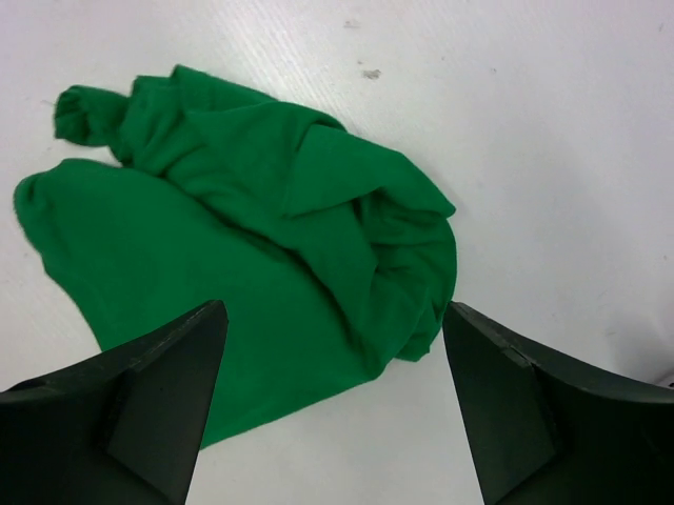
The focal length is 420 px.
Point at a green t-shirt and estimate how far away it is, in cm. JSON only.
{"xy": [242, 242], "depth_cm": 27.7}
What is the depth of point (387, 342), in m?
0.295
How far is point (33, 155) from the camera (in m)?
0.304
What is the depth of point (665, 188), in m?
0.334
